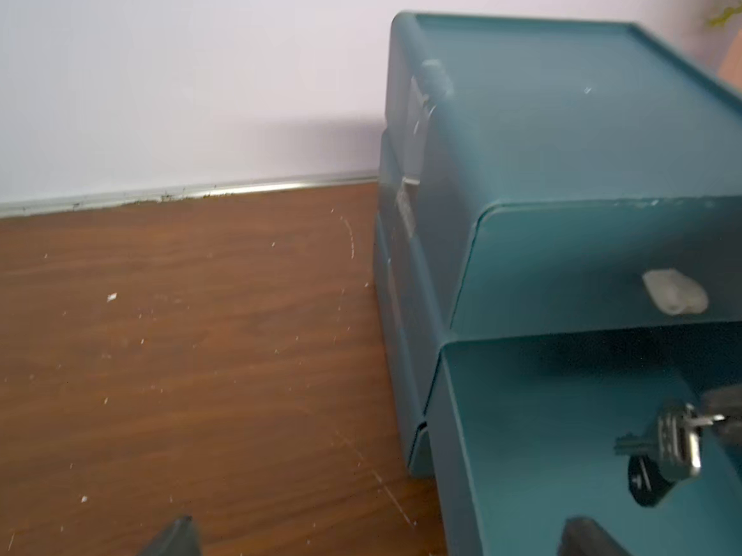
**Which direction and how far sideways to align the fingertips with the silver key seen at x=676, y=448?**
From here, 96 mm to the right.

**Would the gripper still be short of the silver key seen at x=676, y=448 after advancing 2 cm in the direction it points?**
yes

